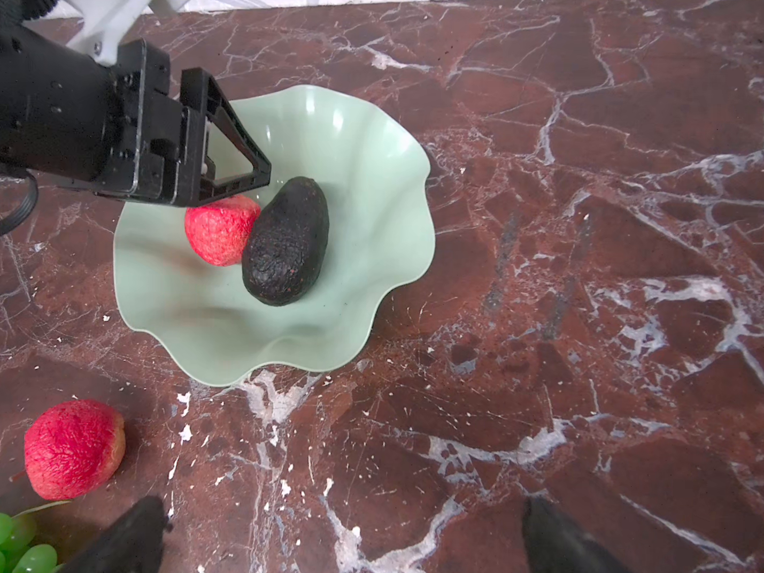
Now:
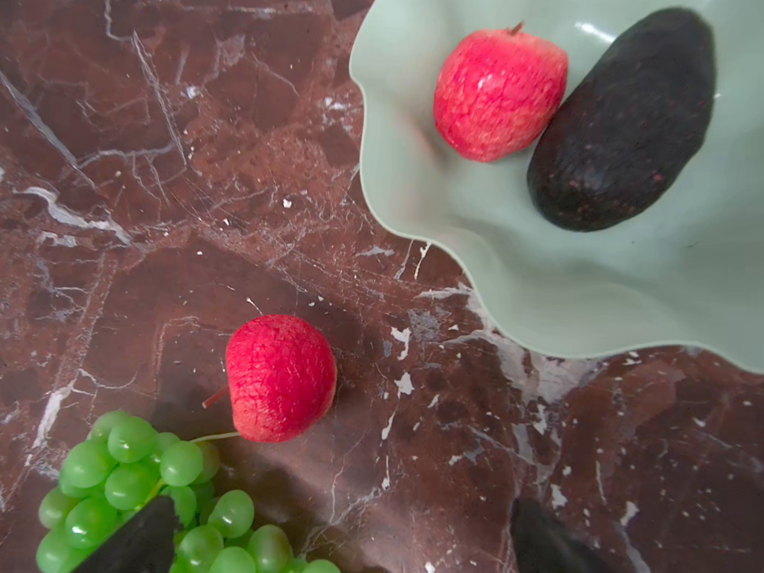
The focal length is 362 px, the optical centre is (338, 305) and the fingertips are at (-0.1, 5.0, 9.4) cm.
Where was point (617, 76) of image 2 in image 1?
[263, 217]
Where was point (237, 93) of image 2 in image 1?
[73, 243]
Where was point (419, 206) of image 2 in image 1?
[173, 306]
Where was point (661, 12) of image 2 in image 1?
[291, 180]
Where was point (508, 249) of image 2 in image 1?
[245, 323]
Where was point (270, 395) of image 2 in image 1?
[51, 456]
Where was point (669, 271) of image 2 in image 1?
[339, 319]
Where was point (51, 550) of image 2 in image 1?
out of view
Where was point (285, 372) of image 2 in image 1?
[63, 437]
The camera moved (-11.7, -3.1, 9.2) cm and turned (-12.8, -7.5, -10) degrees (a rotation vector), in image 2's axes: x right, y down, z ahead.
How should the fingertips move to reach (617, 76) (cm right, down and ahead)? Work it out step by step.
Same point in image 1: (263, 217)
Lens distortion: small
With the camera's turn undone = (263, 217) rotated by (12.8, 7.5, 10) degrees = (332, 119)
Shift in x = 332 - 617 = -285 px
Pixels from centre = 332 - 338 = -6 px
Depth = (focal length * move right - pixels from centre * move ahead) / shift = (362 * (-11.7) - (-6) * 9.2) / (-285) = (-4235.4 - (-55.2)) / (-285) = -4180.2 / (-285) = 14.7 cm
Right of the camera: about 11.4 cm
Down from the camera: about -8.8 cm
From the fingertips = (right, down, depth) - fingertips = (11.4, -8.8, 14.7) - (-0.1, 5.0, 9.4) = (11.5, -13.8, 5.3) cm
Is that point where the fingertips would close? no
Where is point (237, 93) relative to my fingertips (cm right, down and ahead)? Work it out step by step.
Same point in image 1: (73, 243)
Lens distortion: small
With the camera's turn undone = (73, 243) rotated by (12.8, 7.5, 10) degrees = (144, 122)
Shift in x = 144 - 237 = -93 px
Pixels from centre = 144 - 338 = -194 px
Depth = (focal length * move right - pixels from centre * move ahead) / shift = (362 * (-11.7) - (-194) * 9.2) / (-93) = (-4235.4 - (-1784.8)) / (-93) = -2450.6 / (-93) = 26.4 cm
Right of the camera: about -7.4 cm
Down from the camera: about -14.5 cm
From the fingertips = (right, down, depth) - fingertips = (-7.4, -14.5, 26.4) - (-0.1, 5.0, 9.4) = (-7.3, -19.5, 17.0) cm
Is that point where the fingertips would close? no
